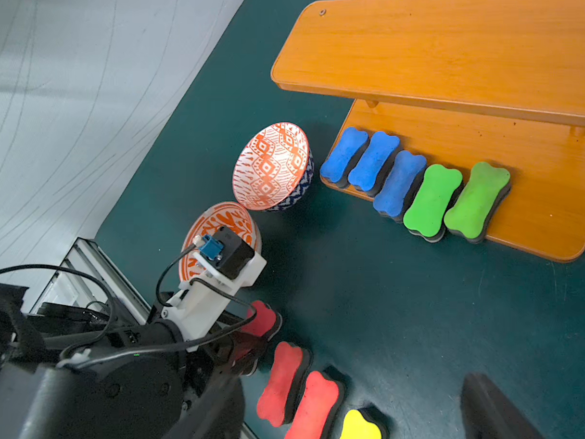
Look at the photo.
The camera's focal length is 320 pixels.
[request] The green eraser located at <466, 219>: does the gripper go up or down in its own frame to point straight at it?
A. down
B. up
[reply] A.
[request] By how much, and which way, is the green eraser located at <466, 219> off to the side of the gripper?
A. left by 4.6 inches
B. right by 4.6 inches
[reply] B.
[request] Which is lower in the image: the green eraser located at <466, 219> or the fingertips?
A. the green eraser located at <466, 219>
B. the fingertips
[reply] B.
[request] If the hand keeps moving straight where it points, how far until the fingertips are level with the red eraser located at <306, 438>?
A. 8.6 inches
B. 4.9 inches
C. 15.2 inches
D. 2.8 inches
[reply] B.
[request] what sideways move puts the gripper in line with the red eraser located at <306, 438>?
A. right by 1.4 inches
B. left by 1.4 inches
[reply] B.
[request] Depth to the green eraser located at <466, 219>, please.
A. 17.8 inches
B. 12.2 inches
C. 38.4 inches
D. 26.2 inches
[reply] B.
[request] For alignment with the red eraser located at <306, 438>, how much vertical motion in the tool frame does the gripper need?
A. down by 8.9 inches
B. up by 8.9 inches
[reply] A.
